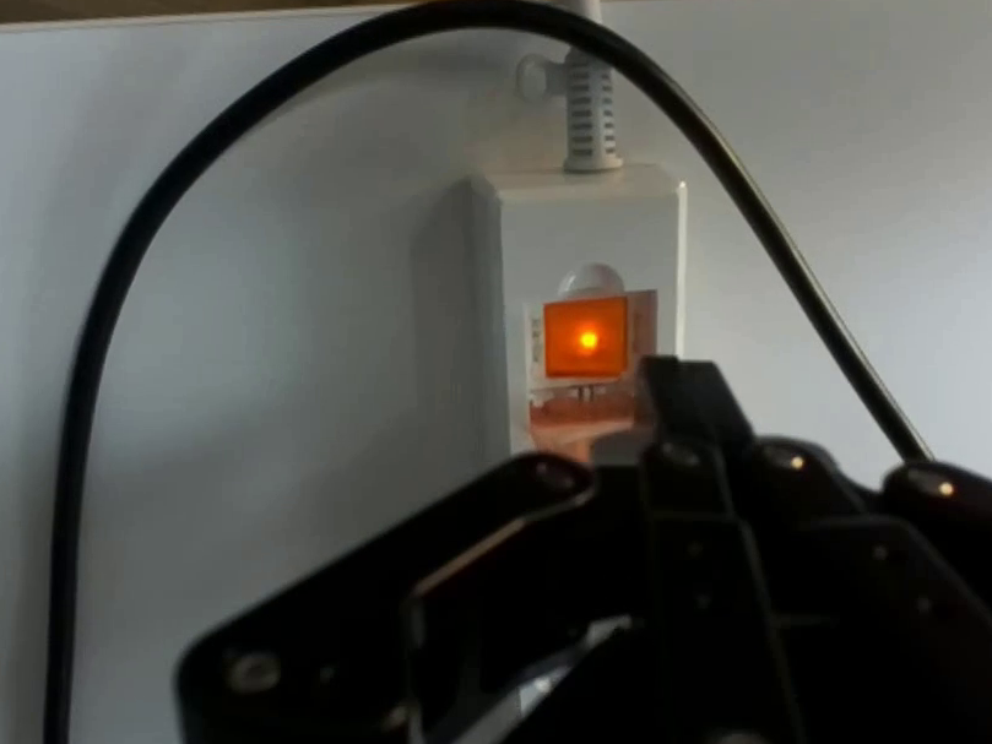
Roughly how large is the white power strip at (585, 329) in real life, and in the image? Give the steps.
Real size: about 6.6 cm
Endpoints: (578, 175), (591, 438)
Size in pixels = sqrt((591 - 578)^2 + (438 - 175)^2) = 263 px
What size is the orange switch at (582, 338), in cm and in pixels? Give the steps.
Real size: about 2.0 cm
Endpoints: (545, 339), (626, 337)
Size in pixels = sqrt((626 - 545)^2 + (339 - 337)^2) = 81 px
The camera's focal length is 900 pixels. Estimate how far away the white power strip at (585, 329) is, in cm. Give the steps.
Distance from the camera = focal length * real size / size in pixels = 900 * 6.6 / 263 = 22.6 cm
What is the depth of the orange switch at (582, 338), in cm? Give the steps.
Distance from the camera = focal length * real size / size in pixels = 900 * 2.0 / 81 = 22.2 cm
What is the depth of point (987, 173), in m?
0.268
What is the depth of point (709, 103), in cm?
24.7
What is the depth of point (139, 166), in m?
0.228
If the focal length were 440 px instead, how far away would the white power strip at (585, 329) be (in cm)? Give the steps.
Distance from the camera = focal length * real size / size in pixels = 440 * 6.6 / 263 = 11.0 cm
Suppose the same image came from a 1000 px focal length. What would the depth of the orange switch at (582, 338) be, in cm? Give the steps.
Distance from the camera = focal length * real size / size in pixels = 1000 * 2.0 / 81 = 24.7 cm
